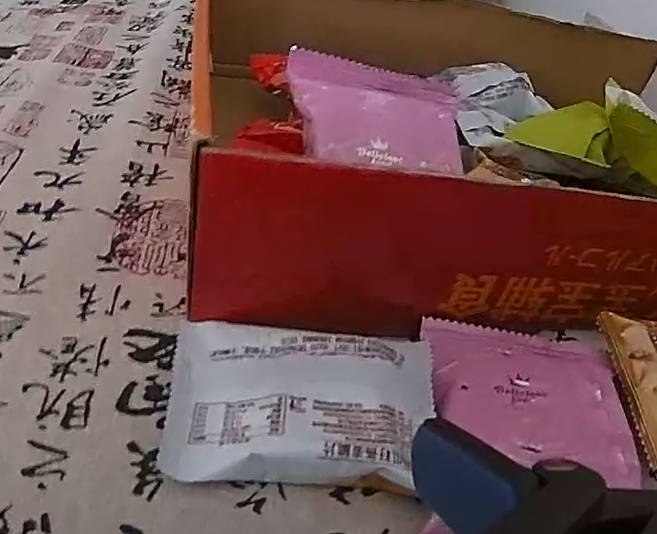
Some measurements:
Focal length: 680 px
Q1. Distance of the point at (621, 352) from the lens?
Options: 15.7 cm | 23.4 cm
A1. 23.4 cm

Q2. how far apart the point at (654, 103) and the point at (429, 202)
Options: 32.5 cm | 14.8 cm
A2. 32.5 cm

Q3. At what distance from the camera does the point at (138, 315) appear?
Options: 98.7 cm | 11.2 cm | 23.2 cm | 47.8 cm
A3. 23.2 cm

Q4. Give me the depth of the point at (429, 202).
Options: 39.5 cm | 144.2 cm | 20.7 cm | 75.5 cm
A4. 20.7 cm

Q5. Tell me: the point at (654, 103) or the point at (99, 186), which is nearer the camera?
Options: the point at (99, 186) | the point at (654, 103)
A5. the point at (99, 186)

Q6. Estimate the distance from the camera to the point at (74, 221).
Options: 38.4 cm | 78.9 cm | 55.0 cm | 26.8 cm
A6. 26.8 cm

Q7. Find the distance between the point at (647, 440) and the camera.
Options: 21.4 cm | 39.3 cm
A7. 21.4 cm

